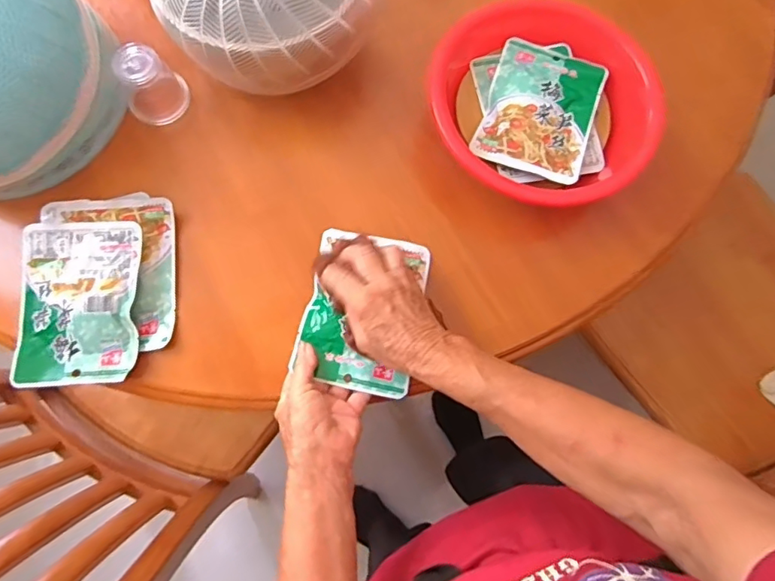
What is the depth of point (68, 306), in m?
0.490
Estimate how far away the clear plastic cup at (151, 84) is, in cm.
56.1
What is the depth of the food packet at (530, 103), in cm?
54.7
